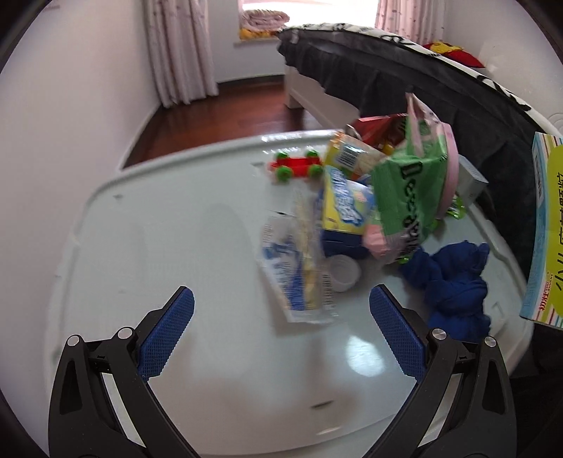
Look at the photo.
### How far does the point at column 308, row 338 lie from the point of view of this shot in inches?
roughly 6.1 inches

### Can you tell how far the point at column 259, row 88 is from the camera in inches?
roughly 60.9 inches

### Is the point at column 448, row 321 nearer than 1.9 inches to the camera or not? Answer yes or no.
no

